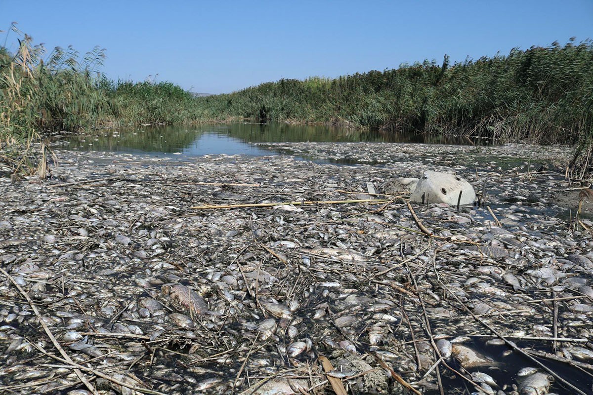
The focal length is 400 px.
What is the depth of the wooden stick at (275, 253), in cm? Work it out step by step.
Edge pixels: (262, 244), (288, 263)
Physical size ≈ 29.8 cm
Apparent size = √((288 − 262)² + (263 − 244)²) = 32 px
Distance from the camera = focal length × physical size ÷ apparent size = 400 × 29.8 ÷ 32 = 372.5 cm
